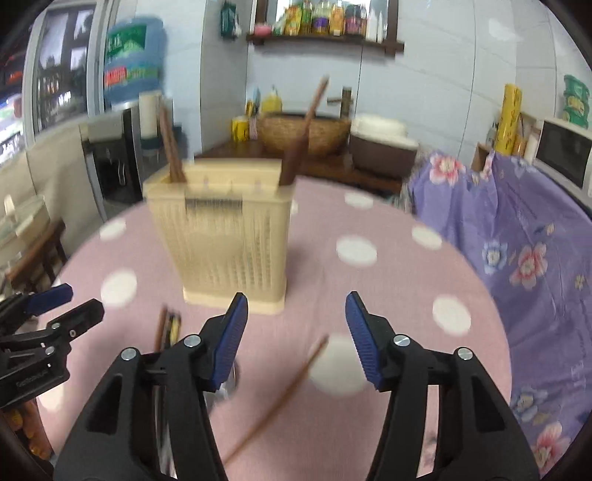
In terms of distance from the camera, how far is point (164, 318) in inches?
9.26

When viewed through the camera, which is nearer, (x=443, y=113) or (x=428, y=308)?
(x=428, y=308)

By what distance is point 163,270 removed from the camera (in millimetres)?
304

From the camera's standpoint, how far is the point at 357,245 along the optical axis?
38.6cm

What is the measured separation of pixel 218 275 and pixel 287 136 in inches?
24.93

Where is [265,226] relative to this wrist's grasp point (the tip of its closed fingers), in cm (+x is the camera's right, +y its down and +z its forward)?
(-2.8, -4.7, 6.3)

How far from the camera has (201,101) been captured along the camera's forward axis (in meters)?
0.749

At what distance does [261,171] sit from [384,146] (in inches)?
20.40

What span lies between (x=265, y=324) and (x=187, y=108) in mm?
938

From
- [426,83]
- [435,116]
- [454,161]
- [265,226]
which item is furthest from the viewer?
[435,116]

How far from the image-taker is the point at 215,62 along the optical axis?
72.3 cm

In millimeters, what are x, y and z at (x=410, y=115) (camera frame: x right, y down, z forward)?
(568, -614, 910)

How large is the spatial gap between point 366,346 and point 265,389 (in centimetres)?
15.8

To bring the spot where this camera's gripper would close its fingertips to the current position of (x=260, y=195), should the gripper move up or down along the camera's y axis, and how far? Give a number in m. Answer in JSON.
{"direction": "up", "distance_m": 0.070}

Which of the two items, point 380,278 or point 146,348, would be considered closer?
point 146,348

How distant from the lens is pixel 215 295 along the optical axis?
260 millimetres

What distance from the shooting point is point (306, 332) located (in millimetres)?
246

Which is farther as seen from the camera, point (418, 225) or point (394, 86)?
point (394, 86)

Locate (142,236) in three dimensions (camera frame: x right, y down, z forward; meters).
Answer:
(-0.298, -0.005, 0.368)

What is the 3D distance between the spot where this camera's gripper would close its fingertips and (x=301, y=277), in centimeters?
19.0

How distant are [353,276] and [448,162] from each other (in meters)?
0.602

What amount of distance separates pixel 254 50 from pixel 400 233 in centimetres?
118.2

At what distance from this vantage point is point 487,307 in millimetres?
267

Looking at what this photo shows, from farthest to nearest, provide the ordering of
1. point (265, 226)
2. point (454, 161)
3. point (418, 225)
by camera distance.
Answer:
point (454, 161) → point (418, 225) → point (265, 226)

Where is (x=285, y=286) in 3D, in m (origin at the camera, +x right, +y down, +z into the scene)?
(-0.014, 0.062, 0.288)

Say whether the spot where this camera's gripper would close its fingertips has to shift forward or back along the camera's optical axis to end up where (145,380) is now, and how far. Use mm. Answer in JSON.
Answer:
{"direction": "back", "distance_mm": 74}

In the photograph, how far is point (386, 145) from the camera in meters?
0.600
